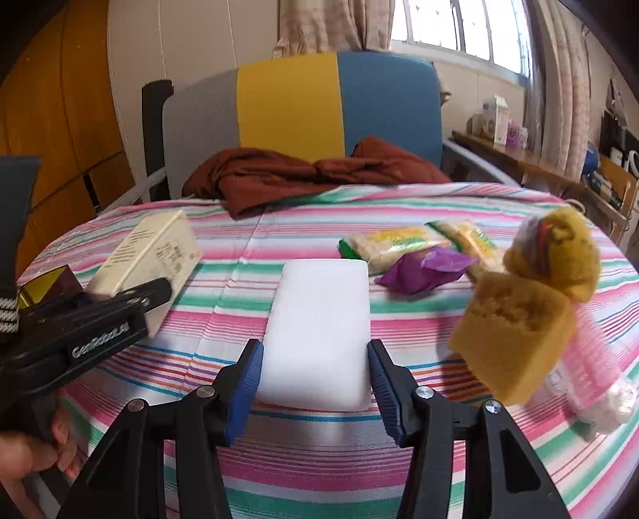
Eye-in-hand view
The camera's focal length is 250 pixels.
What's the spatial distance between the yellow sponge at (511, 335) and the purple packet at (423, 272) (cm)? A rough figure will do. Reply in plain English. A string stretched from the yellow sponge at (511, 335) to the purple packet at (423, 272) would measure 8cm.
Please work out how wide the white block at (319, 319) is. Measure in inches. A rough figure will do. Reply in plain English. The white block at (319, 319) is roughly 2in across.
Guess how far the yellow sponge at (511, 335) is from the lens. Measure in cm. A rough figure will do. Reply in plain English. The range from the camera to the yellow sponge at (511, 335) is 9cm.
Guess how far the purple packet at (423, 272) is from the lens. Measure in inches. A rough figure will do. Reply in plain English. The purple packet at (423, 272) sits 6in from the camera.
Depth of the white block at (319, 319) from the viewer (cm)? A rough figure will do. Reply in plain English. The depth of the white block at (319, 319) is 13cm.
